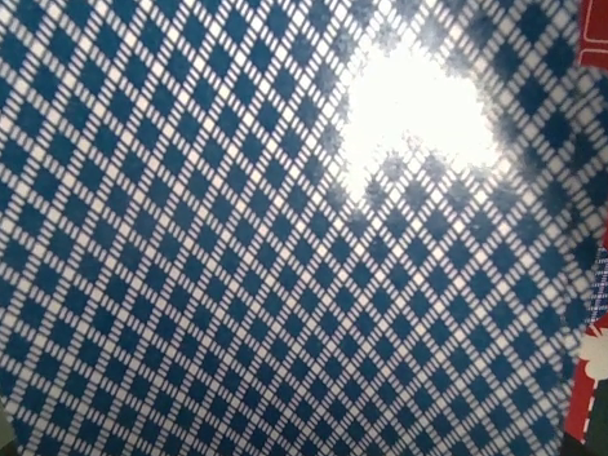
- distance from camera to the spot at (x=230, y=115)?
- 0.050 metres or so.
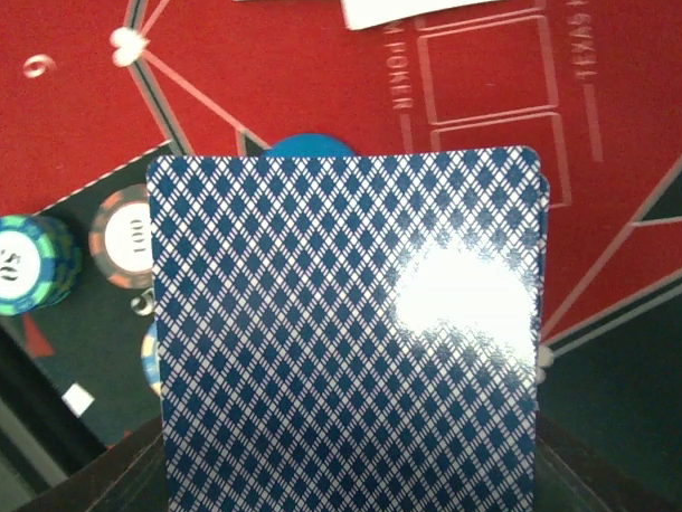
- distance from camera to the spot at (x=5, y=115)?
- 0.192 metres or so.
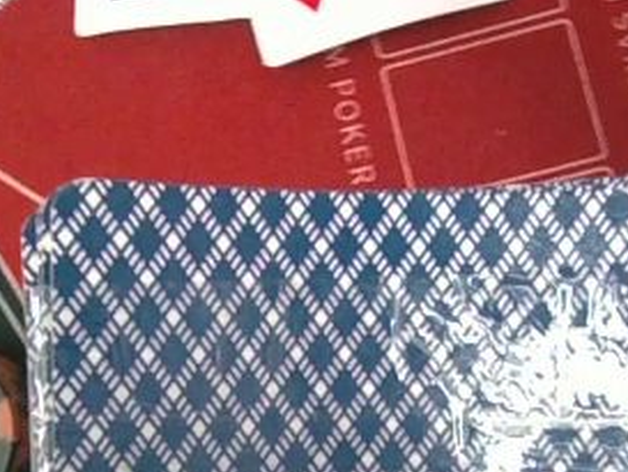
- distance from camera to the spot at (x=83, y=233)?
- 0.073 metres or so.
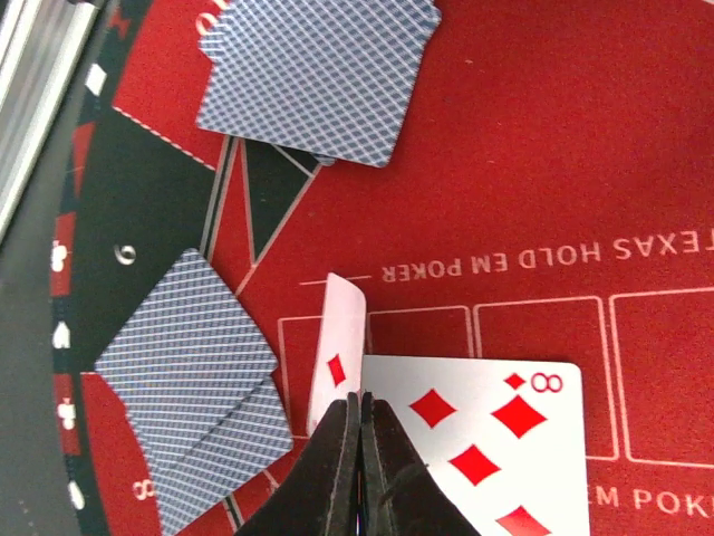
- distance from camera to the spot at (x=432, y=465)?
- 0.137 metres or so.
